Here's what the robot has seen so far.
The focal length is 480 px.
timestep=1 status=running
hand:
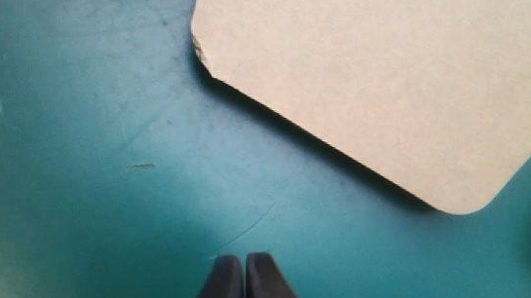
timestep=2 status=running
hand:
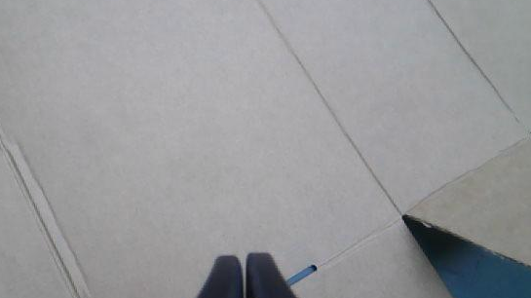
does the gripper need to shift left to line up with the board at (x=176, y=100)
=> Yes
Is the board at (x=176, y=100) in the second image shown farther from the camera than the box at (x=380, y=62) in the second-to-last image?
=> Yes
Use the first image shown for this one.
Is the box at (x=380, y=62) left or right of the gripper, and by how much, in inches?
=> right 2.1
